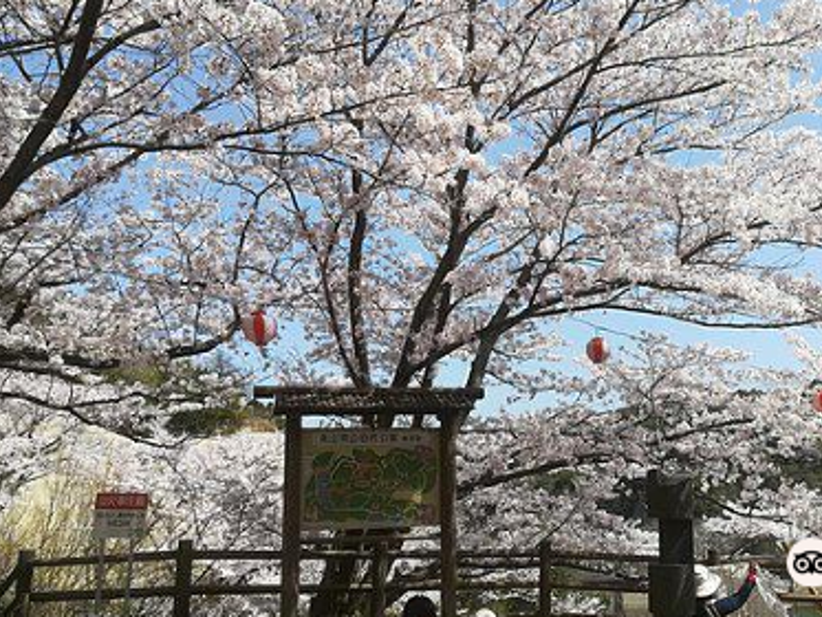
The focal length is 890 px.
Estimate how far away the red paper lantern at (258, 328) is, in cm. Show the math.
Opposite edges: (259, 308), (259, 347)
Physical span ≈ 30.0 cm
Span in the image = 347 - 308 = 39 px
Distance = focal length * physical span / span in the image = 890 * 30.0 / 39 = 684.6 cm
